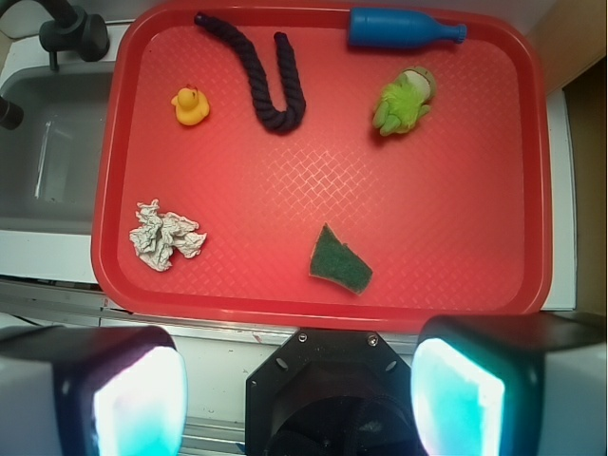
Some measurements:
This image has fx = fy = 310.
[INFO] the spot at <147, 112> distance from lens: 29.8cm
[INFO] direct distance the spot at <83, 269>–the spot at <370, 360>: 27.6cm
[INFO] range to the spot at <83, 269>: 28.9cm
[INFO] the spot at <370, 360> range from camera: 26.0cm
